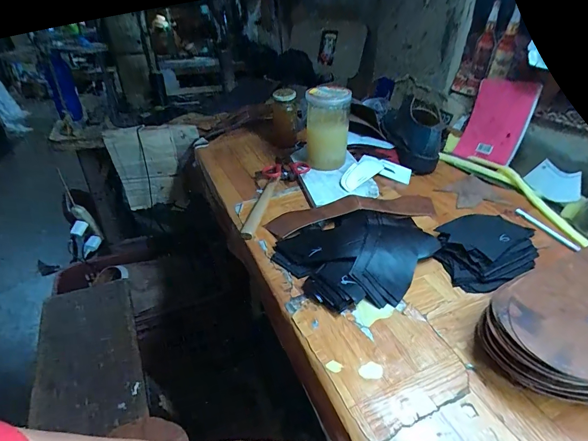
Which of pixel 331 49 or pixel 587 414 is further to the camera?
pixel 331 49

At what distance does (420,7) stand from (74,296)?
1.281 m

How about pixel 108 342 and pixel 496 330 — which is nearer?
pixel 496 330

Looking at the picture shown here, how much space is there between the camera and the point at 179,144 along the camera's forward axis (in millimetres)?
1174

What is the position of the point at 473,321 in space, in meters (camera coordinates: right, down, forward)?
(0.244, 0.137, 0.464)

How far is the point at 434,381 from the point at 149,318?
2.969 ft

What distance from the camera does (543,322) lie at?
38.6 centimetres

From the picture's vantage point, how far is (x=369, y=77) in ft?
4.234

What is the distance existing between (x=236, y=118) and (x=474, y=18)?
2.352ft

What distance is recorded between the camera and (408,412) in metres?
0.367

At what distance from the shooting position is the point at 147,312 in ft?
3.472

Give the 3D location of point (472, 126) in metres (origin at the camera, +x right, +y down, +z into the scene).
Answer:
(0.481, -0.254, 0.920)

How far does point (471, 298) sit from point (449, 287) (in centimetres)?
3.2

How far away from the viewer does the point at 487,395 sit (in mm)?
383

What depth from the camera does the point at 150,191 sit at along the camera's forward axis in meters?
1.181

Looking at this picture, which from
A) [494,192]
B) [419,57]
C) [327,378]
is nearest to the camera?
[327,378]

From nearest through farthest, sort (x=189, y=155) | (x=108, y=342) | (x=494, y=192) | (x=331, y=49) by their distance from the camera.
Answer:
(x=494, y=192)
(x=108, y=342)
(x=189, y=155)
(x=331, y=49)

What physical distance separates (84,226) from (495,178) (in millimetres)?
1339

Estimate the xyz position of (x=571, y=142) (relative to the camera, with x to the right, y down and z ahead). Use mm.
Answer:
(598, -168, 737)

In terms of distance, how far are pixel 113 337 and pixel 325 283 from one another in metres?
0.624

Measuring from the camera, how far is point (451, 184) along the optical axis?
2.519 feet

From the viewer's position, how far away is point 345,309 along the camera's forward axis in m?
0.475
